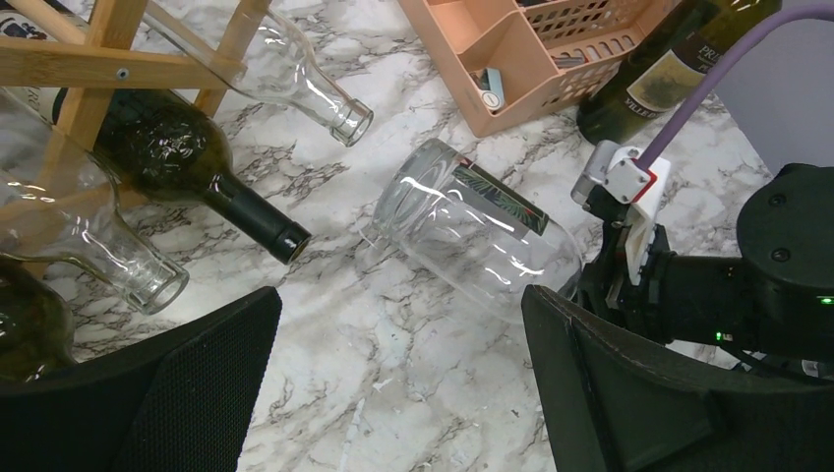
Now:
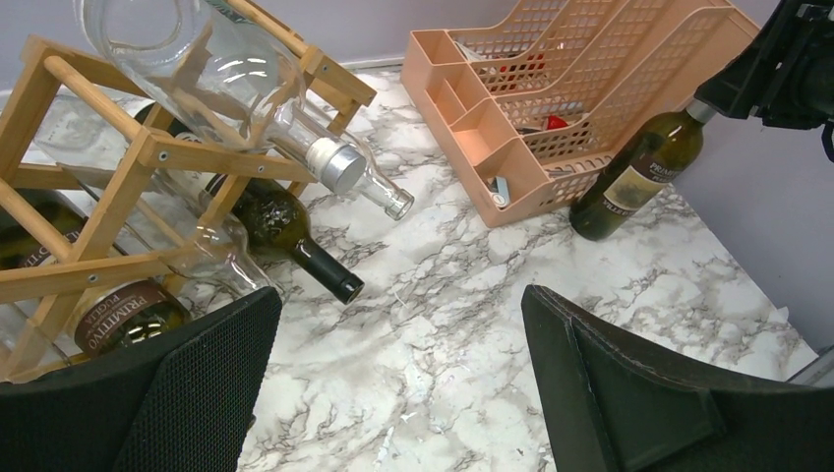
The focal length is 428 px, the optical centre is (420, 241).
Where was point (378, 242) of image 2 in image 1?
[335, 163]
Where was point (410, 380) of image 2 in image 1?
[383, 340]
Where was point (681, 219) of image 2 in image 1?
[708, 117]
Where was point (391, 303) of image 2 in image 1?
[356, 244]
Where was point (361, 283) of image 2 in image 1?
[306, 235]
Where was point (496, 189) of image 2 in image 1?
[487, 85]
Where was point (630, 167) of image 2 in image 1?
[670, 53]
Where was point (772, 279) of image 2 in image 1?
hidden
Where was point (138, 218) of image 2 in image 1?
out of view
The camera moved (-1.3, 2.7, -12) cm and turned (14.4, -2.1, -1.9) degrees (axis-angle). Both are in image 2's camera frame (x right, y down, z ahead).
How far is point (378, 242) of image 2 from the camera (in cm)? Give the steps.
Match in image 1: (335, 163)
Lens distortion: small
With the camera's turn undone = (335, 163) rotated by (-14.4, 2.1, 1.9) degrees = (353, 269)
Disparity in y = 269 - 242 = 27 px
Pixels from centre = 269 - 241 = 28 px
Depth = (focal length × move down - pixels from centre × move ahead) / disparity = (428 × 2.7 - 28 × (-12)) / 27 = (1155.6 - (-336)) / 27 = 1491.6 / 27 = 55.2 cm
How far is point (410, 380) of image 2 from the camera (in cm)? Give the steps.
Match in image 1: (383, 340)
Lens distortion: small
With the camera's turn undone = (383, 340) rotated by (-14.4, 2.1, 1.9) degrees = (391, 461)
Disparity in y = 461 - 380 = 81 px
Pixels from centre = 461 - 241 = 220 px
Depth = (focal length × move down - pixels from centre × move ahead) / disparity = (428 × 2.7 - 220 × (-12)) / 81 = (1155.6 - (-2640)) / 81 = 3795.6 / 81 = 46.9 cm
